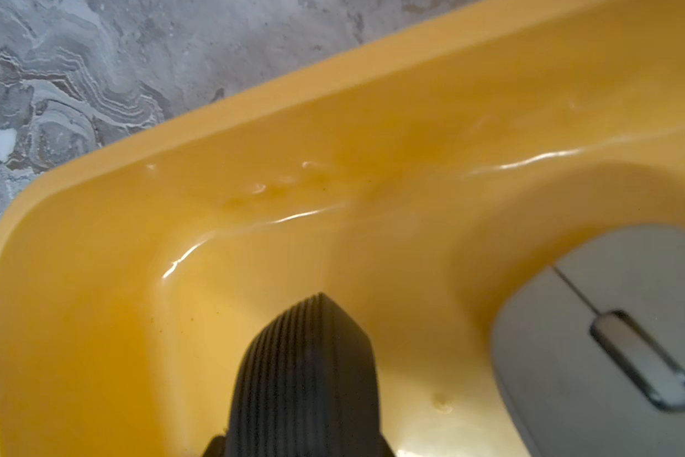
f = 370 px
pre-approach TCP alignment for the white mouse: right: 3 inches; up: 1 inch
